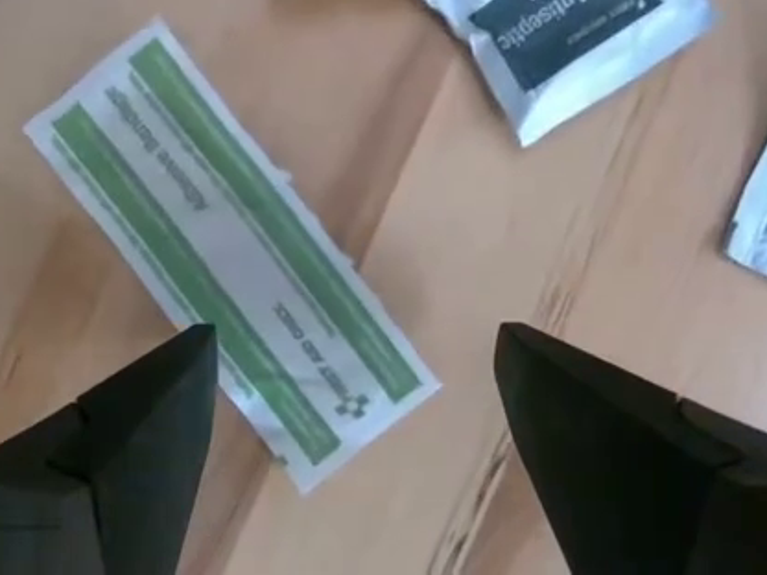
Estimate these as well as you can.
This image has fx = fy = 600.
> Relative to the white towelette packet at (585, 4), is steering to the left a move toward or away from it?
Away from.
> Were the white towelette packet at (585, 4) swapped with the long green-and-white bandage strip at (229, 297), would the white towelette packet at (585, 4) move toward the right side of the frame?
No.
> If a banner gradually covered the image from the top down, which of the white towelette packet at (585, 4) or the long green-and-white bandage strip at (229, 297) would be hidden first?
The white towelette packet.
